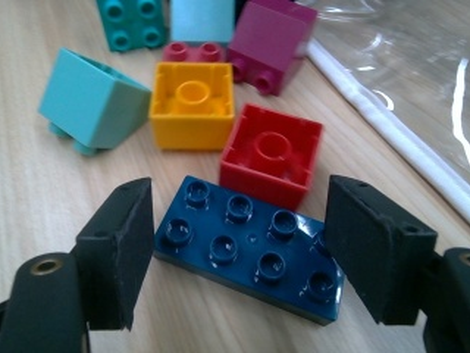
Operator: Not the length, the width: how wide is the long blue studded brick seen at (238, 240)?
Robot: roughly 3.2 centimeters
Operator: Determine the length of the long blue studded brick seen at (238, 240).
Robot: Around 6.3 centimeters long.
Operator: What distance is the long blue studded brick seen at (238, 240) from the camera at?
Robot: It's 11.0 centimeters away.
